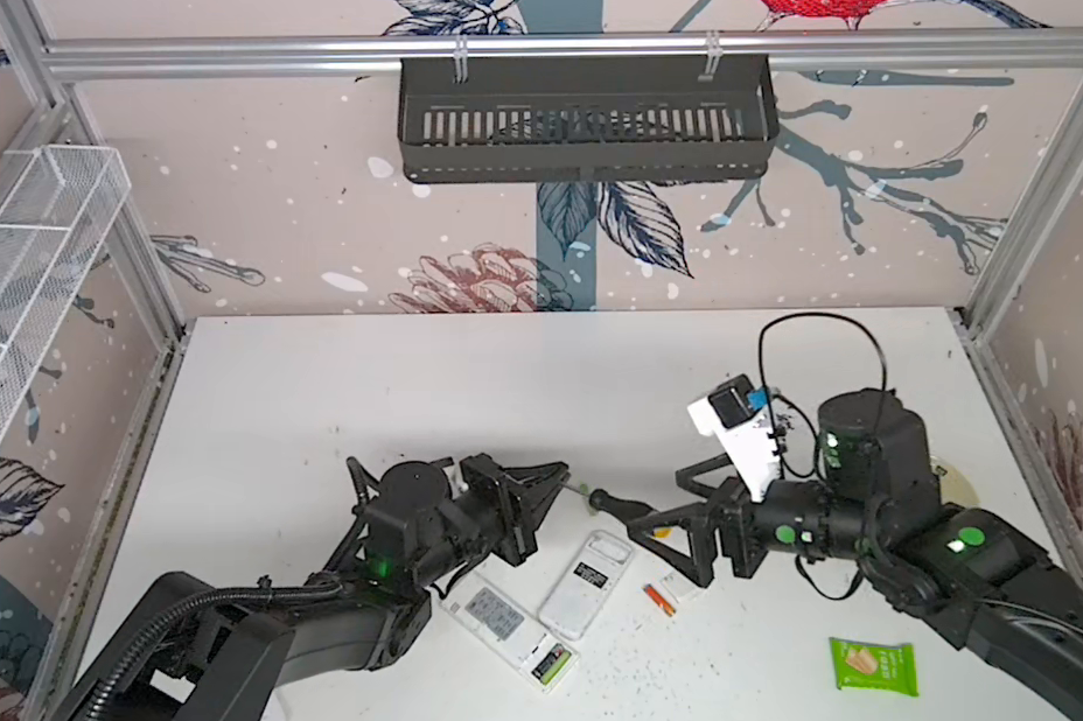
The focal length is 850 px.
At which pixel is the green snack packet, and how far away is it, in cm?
(858, 666), 89.0 cm
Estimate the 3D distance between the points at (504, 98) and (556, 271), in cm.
31.3
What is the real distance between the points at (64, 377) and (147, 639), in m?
0.679
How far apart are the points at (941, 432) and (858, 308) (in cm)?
23.9
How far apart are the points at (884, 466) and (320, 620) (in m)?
0.396
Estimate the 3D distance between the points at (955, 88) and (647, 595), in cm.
69.4
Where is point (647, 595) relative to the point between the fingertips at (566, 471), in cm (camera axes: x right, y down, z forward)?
9.4, 14.7, 9.0
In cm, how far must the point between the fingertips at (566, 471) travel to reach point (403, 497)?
21.3
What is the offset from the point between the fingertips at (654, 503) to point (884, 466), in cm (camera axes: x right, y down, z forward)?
12.9, -4.7, -17.0
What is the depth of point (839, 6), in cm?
93.8
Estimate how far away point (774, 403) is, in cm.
64.2
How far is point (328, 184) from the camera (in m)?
1.089
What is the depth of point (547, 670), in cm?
88.9
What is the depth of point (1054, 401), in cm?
109.6
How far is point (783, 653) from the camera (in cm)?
90.7
